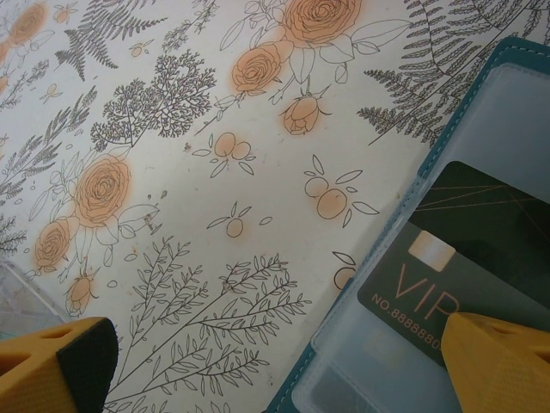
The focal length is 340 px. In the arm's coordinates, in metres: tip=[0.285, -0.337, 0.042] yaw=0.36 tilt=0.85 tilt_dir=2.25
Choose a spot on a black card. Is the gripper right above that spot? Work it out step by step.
Black card: at (470, 253)
Going straight down, the gripper lands at: (310, 331)
Gap right in the image ≈ 0.054 m
Gap up in the image ≈ 0.020 m
Image right, in the arm's axes = (cos(yaw), sin(yaw)) = (cos(0.36), sin(0.36)) = (0.936, 0.352)
Image up, in the arm's axes = (-sin(yaw), cos(yaw)) = (-0.352, 0.936)
Move = gap right × image right + gap up × image up = 0.054 × (0.936, 0.352) + 0.020 × (-0.352, 0.936) = (0.044, 0.038) m
Target = tip + move = (0.285, -0.337) + (0.044, 0.038) = (0.329, -0.299) m
Distance to move = √(0.044² + 0.038²) = 0.058 m
Lined up (within 0.02 m)? 0.058 ≥ 0.02, so no
